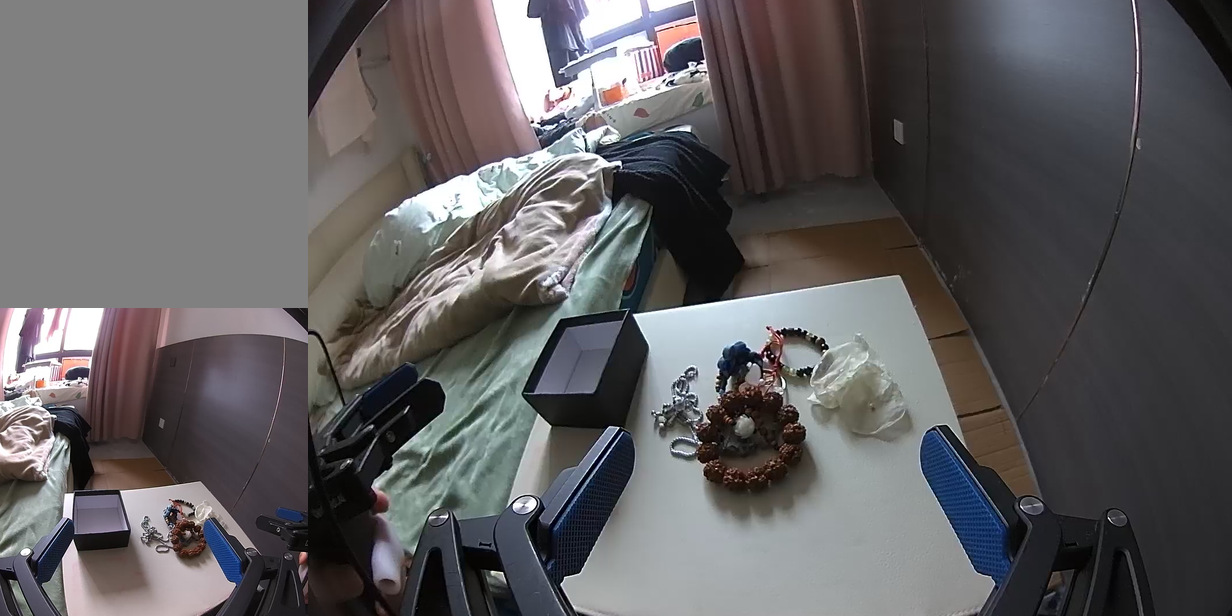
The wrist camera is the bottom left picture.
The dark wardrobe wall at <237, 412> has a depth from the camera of 0.724 m.
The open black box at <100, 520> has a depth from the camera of 0.310 m.
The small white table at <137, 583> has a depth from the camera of 0.208 m.
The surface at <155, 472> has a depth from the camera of 1.370 m.
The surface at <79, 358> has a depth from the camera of 1.789 m.
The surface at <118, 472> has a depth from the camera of 1.275 m.
